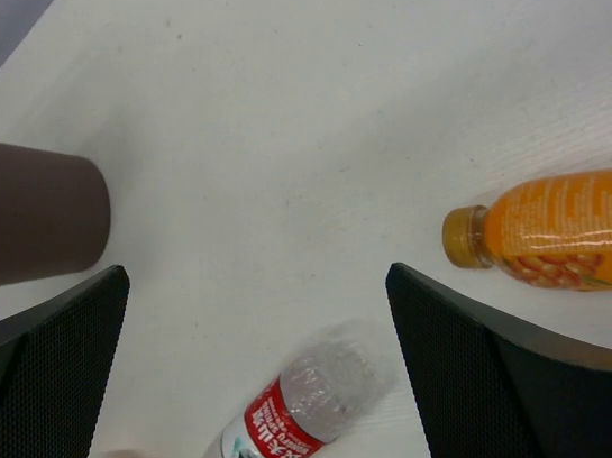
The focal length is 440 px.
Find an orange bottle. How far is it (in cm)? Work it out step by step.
Position in the image: (546, 232)
Endpoints: (527, 182), (527, 282)
Apparent size = 282 − 182 = 100 px
Physical size ≈ 5.5 cm
Distance from the camera = focal length × physical size / apparent size = 440 × 5.5 / 100 = 24.2 cm
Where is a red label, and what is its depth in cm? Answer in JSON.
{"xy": [281, 440], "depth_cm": 32.5}
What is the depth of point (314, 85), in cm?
37.9
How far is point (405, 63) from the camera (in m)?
0.332
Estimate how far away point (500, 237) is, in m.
0.243
